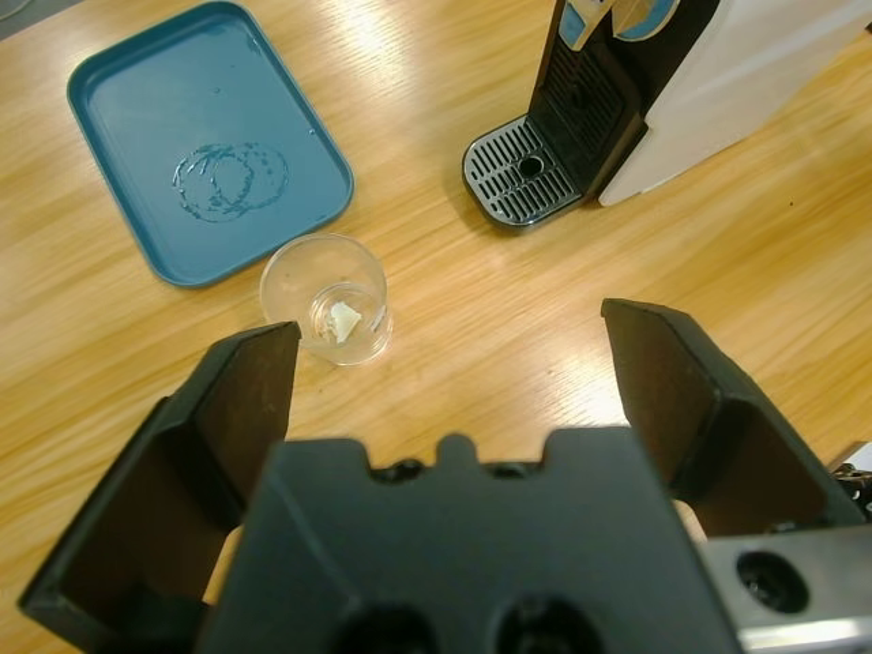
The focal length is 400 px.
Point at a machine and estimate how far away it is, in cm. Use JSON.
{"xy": [649, 85], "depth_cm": 21.8}
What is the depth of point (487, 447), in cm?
30.6
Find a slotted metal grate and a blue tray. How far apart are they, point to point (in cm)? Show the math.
Slotted metal grate: pixel (515, 177), depth ≈ 31.9 cm
Blue tray: pixel (222, 166), depth ≈ 33.1 cm
Difference in the image plane ≈ 23.9 cm
Depth difference = 33.1 - 31.9 = 1.2 cm
Total distance = √(difference in the image plane² + depth difference²) = √(23.9² + 1.2²) = 23.9 cm
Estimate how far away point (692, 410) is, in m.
0.080
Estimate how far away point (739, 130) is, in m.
0.325
